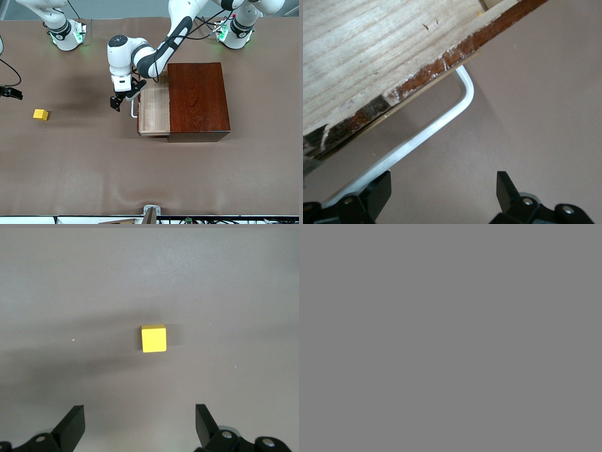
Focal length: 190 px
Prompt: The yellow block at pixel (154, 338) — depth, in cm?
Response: About 39.7 cm.

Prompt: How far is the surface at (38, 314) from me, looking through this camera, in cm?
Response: About 41.6 cm.

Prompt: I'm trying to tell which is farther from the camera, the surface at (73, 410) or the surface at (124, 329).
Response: The surface at (124, 329).

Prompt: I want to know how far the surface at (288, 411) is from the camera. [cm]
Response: About 50.4 cm.

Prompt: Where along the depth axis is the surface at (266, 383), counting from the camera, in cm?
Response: About 48.0 cm.

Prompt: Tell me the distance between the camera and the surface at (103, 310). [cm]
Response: About 41.8 cm.

